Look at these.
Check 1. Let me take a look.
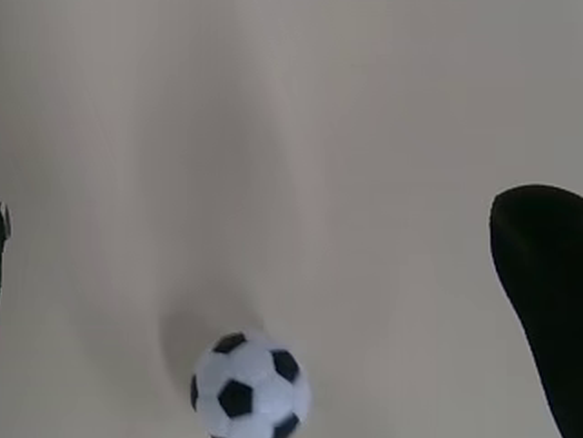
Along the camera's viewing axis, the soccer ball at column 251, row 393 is 13.8 cm out.
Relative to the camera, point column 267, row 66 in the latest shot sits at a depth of 17.7 cm.
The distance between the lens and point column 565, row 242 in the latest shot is 8.6 cm.
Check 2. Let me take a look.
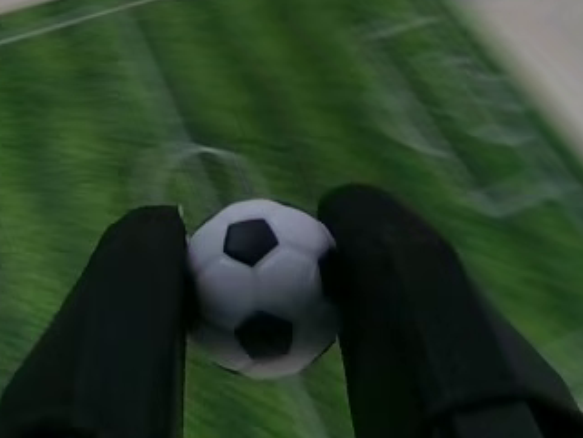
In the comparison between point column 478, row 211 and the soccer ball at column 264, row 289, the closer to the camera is the soccer ball at column 264, row 289.
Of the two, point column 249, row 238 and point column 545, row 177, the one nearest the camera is point column 249, row 238.
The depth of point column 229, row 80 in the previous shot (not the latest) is 17.3 cm.
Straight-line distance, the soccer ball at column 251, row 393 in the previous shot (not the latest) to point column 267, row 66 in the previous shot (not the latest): 8.1 cm.
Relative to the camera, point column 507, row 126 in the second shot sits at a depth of 22.5 cm.
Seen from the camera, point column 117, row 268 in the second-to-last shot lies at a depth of 14.7 cm.
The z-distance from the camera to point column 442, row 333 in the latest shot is 6.7 cm.
